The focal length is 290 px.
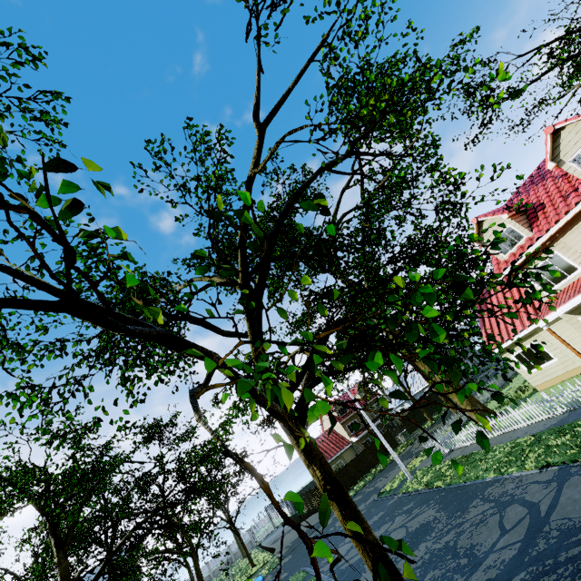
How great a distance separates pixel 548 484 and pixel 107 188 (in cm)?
1444

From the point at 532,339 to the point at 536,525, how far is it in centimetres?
1216

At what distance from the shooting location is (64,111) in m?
11.0

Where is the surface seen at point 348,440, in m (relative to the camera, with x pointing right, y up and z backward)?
(8.34, -21.74, -42.03)

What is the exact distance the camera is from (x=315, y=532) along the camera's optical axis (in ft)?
86.2

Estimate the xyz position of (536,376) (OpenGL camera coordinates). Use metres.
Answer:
(15.10, -5.26, -17.80)

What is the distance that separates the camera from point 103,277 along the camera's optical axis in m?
1.69

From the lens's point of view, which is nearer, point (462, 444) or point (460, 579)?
point (460, 579)

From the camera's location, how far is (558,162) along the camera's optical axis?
13211 millimetres

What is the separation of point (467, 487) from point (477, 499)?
5.78 ft

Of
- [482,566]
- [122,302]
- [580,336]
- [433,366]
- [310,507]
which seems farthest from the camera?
[310,507]

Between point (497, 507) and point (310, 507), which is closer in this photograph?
point (497, 507)

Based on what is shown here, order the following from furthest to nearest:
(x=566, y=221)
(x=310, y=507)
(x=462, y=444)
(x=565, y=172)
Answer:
1. (x=310, y=507)
2. (x=462, y=444)
3. (x=565, y=172)
4. (x=566, y=221)

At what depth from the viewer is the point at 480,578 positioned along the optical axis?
805 cm

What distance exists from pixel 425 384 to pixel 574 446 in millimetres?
42957

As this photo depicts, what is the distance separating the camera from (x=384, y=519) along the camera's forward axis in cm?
1725

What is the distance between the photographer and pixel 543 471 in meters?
10.6

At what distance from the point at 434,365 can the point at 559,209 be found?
1756 centimetres

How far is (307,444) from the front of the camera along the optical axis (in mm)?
4969

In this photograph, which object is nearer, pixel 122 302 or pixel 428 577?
pixel 122 302

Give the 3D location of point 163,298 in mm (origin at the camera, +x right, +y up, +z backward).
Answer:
(-3070, -187, -7043)

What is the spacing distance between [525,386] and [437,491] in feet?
38.9

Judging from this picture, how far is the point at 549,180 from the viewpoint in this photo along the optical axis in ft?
49.7
